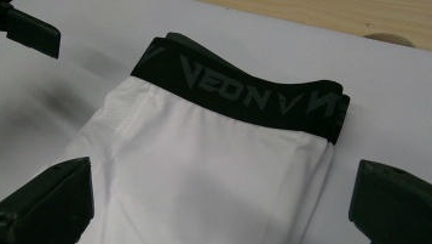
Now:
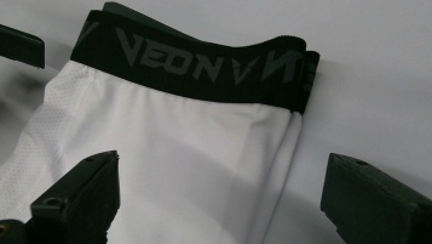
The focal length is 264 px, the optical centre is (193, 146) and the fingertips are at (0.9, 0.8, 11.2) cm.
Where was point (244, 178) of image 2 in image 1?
[286, 192]
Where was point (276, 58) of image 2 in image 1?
[319, 97]
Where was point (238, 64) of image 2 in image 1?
[284, 98]
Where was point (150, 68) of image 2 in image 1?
[207, 91]
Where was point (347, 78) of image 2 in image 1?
[371, 119]
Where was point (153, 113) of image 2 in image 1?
[206, 129]
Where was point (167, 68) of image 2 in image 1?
[221, 93]
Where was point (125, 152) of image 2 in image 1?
[175, 161]
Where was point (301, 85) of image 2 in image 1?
[336, 121]
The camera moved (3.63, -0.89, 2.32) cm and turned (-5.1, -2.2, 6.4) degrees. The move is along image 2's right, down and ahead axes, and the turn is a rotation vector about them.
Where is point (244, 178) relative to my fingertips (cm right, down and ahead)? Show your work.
In image 1: (286, 192)
Lens distortion: small
Without the rotation = (286, 192) rotated by (5.1, 2.2, -6.4) degrees = (300, 157)
Disparity in x = 300 - 244 = 56 px
Pixels from centre = 300 - 193 = 107 px
Depth = (focal length * move right - pixels from centre * move ahead) / disparity = (264 * 3.63 - 107 * 2.32) / 56 = (958.32 - 248.24) / 56 = 710.08 / 56 = 12.7 cm
Right of the camera = (x - centre x) * depth / focal length = (244 - 193) * 12.7 / 264 = 2.5 cm
Down from the camera = (y - centre y) * depth / focal length = (178 - 146) * 12.7 / 264 = 1.5 cm
From the fingertips = (right, down, depth) - fingertips = (2.5, 1.5, 12.7) - (0.9, 0.8, 11.2) = (1.6, 0.7, 1.5) cm
Is that point where the fingertips would close? maybe
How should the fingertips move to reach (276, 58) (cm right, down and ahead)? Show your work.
In image 1: (319, 97)
Lens distortion: small
Without the rotation = (319, 97) rotated by (5.1, 2.2, -6.4) degrees = (327, 56)
Disparity in x = 327 - 276 = 51 px
Pixels from centre = 327 - 193 = 134 px
Depth = (focal length * move right - pixels from centre * move ahead) / disparity = (264 * 3.63 - 134 * 2.32) / 51 = (958.32 - 310.88) / 51 = 647.44 / 51 = 12.7 cm
Right of the camera = (x - centre x) * depth / focal length = (276 - 193) * 12.7 / 264 = 4.0 cm
Down from the camera = (y - centre y) * depth / focal length = (58 - 146) * 12.7 / 264 = -4.2 cm
From the fingertips = (right, down, depth) - fingertips = (4.0, -4.2, 12.7) - (0.9, 0.8, 11.2) = (3.1, -5.0, 1.5) cm
Is that point where the fingertips would close? no
